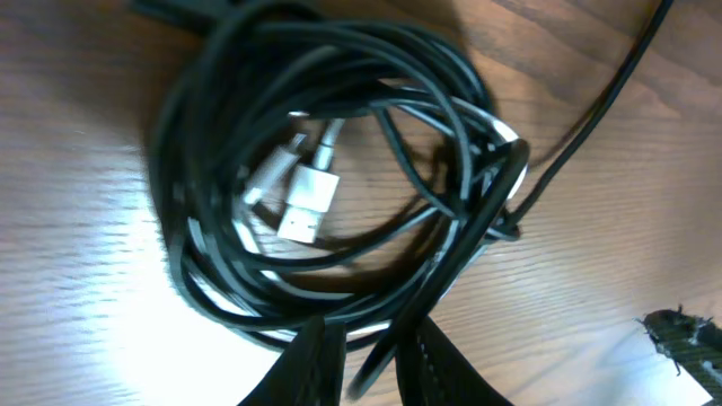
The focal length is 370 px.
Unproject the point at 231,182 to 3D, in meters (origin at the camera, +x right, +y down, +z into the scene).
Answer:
(-0.037, -0.006, 0.102)

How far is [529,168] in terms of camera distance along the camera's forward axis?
17.1 cm

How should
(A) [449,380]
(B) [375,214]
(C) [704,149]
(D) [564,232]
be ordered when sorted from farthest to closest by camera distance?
(C) [704,149], (D) [564,232], (B) [375,214], (A) [449,380]

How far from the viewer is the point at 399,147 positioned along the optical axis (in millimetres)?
130

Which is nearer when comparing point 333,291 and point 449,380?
point 449,380

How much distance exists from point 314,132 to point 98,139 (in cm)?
5.8

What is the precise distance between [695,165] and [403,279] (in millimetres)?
230

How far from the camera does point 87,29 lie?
0.276ft

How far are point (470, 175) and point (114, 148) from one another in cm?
11.0

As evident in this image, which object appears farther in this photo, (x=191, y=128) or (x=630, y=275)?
(x=630, y=275)

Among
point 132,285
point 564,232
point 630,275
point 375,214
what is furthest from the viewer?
point 630,275

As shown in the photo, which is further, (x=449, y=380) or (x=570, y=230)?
(x=570, y=230)

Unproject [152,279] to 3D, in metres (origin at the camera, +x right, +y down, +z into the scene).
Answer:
(-0.067, 0.024, 0.116)

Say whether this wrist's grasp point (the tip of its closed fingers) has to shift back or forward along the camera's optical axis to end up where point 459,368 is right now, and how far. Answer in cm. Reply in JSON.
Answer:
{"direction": "back", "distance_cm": 3.0}

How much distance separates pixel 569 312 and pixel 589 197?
9.4 cm

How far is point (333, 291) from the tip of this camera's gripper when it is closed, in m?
0.06

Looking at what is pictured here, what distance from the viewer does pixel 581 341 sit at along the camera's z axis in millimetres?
284

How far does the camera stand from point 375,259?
0.502 ft

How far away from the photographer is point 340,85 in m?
0.10

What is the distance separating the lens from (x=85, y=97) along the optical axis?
0.293ft

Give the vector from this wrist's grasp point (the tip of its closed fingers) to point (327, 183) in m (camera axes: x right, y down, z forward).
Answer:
(-0.011, -0.041, 0.029)

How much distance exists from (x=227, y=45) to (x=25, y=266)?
8.2 cm

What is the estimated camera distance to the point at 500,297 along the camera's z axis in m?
0.21

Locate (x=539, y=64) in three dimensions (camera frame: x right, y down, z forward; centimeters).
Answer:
(7.2, -5.7, 14.8)

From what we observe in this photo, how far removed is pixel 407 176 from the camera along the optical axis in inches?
5.34

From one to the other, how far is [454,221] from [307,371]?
0.316 feet

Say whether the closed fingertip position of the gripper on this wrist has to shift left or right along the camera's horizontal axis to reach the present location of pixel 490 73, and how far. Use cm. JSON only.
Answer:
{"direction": "right", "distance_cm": 4.9}
